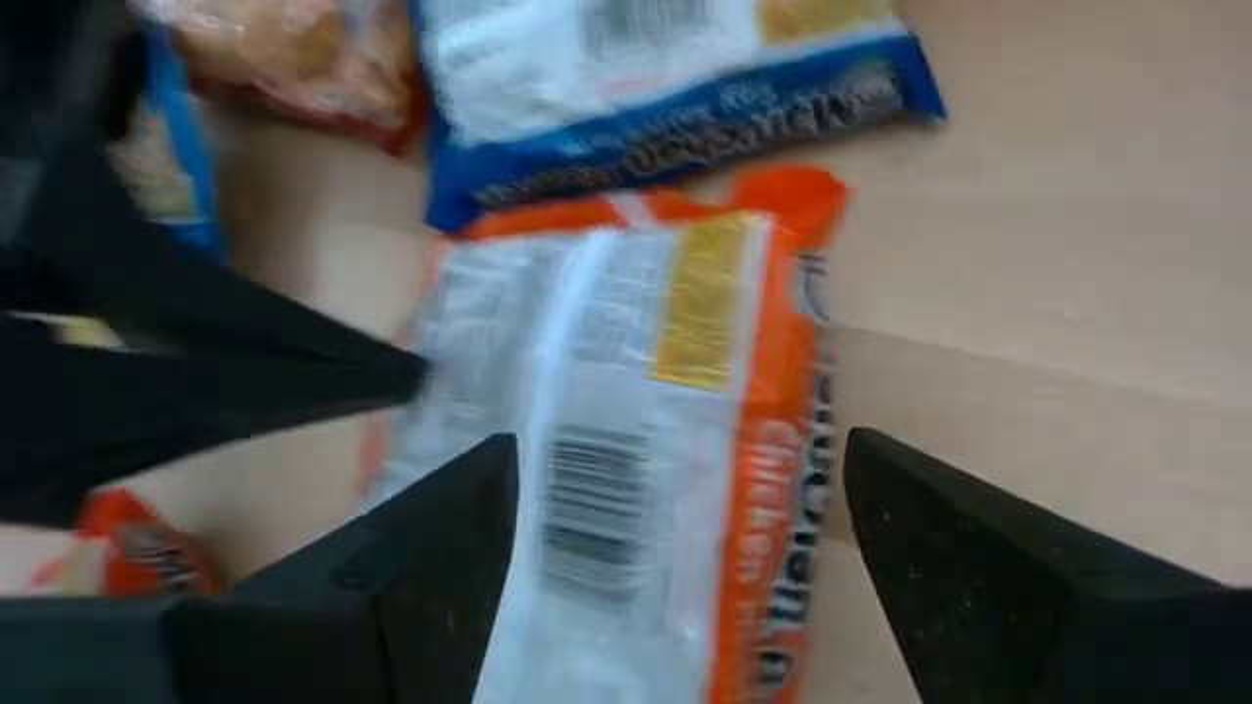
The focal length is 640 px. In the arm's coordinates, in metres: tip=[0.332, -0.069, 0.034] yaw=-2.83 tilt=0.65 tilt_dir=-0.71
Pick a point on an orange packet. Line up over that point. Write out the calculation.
Orange packet: at (626, 392)
Where the gripper would land: (740, 465)
Gap right in the picture ~ -0.016 m
Gap up in the picture ~ 0.015 m
Picture right, in the arm's axes = (cos(yaw), sin(yaw)) = (cos(-2.83), sin(-2.83)) = (-0.952, -0.307)
Picture up, in the arm's axes = (-sin(yaw), cos(yaw)) = (0.307, -0.952)
Move = gap right * picture right + gap up * picture up = -0.016 * (-0.952, -0.307) + 0.015 * (0.307, -0.952) = (0.020, -0.009) m
New position = tip + move = (0.332, -0.069) + (0.020, -0.009) = (0.352, -0.078) m
Length of the move = sqrt(0.020**2 + (-0.009)**2) = 0.022 m
Lined up before moving (within 0.02 m)? 0.022 >= 0.02, so no
